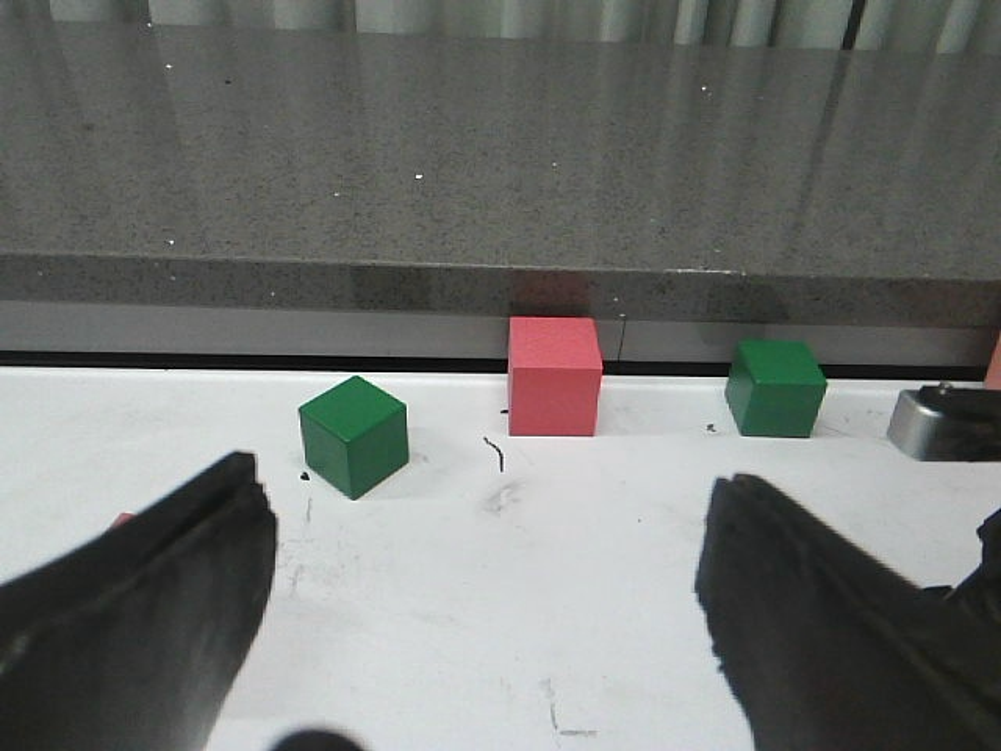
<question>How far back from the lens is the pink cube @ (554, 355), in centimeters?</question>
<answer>It's roughly 50.5 cm from the lens.</answer>
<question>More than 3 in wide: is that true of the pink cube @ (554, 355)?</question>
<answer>No.</answer>
